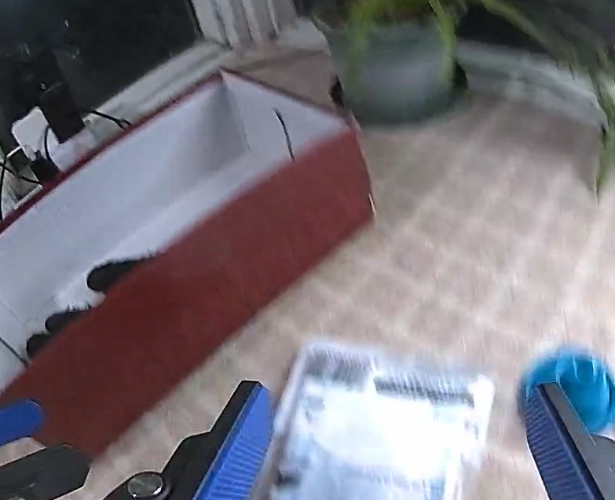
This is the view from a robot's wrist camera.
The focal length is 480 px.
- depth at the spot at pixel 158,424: 316mm.
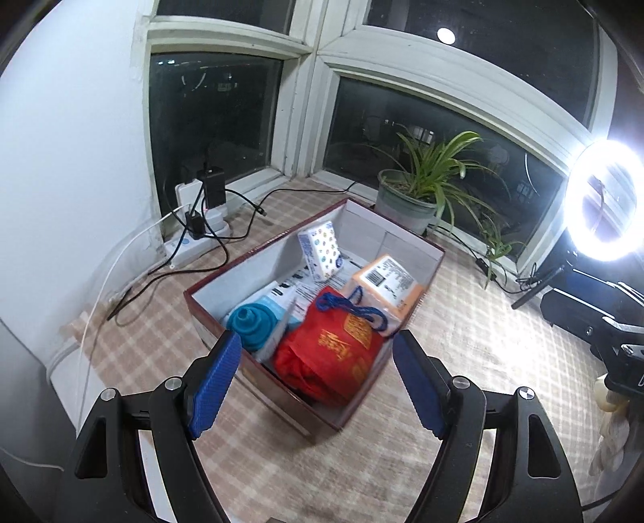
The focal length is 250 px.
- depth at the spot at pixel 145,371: 230mm.
